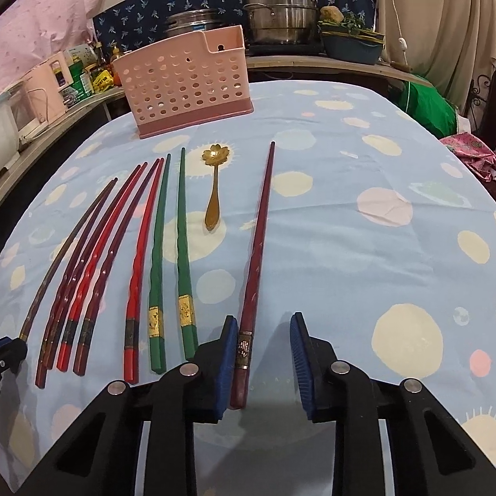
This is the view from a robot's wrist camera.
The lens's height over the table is 125 millimetres.
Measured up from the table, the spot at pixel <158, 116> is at 27 millimetres.
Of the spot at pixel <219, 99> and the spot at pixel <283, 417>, the spot at pixel <283, 417> is lower.
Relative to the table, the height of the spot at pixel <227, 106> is 16 millimetres.
